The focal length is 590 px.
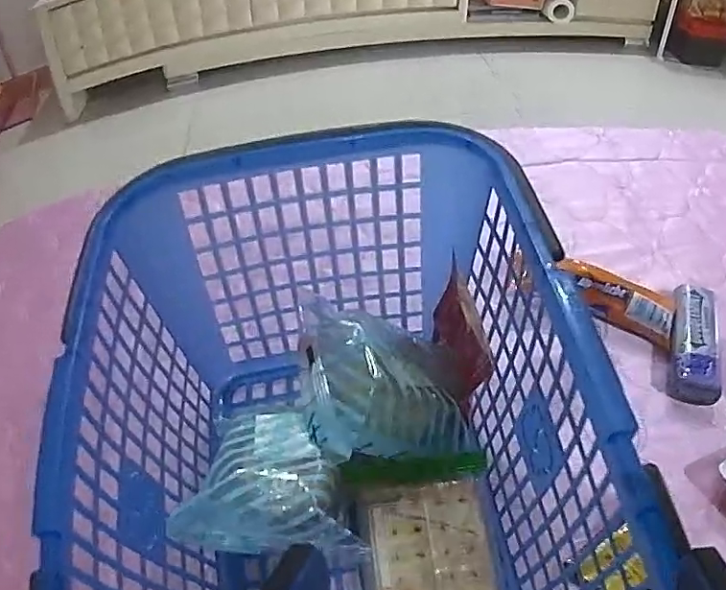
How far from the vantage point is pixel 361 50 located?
1492 millimetres

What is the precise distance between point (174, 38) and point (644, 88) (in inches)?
45.76

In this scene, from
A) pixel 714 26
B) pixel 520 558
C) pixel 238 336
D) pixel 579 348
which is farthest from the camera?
pixel 714 26

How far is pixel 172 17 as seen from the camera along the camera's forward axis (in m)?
1.303

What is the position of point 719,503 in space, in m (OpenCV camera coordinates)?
(0.168, 0.097, 0.232)

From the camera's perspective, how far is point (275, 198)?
0.262m

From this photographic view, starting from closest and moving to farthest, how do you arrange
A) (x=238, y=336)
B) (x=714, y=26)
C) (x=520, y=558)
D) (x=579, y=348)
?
(x=579, y=348) < (x=520, y=558) < (x=238, y=336) < (x=714, y=26)

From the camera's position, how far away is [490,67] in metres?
1.375

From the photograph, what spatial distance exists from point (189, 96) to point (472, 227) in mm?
1373

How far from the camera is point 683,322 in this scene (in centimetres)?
29.8

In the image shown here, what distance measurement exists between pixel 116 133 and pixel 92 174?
0.509 ft

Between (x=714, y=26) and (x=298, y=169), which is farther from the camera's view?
(x=714, y=26)

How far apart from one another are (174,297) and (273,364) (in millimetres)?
69

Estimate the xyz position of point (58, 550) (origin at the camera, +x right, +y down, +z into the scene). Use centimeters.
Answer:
(-9.4, 6.8, 14.8)

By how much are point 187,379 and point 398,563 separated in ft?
0.436

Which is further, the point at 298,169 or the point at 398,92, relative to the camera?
the point at 398,92

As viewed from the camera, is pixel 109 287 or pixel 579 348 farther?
pixel 109 287

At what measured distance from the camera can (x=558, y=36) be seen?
4.861ft

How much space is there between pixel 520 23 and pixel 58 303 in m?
1.349

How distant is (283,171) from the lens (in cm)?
26.0

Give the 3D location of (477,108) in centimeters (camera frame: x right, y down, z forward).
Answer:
(23.3, -41.6, 125.3)

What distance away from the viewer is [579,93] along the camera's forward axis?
127.7 cm

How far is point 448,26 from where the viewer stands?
1390mm
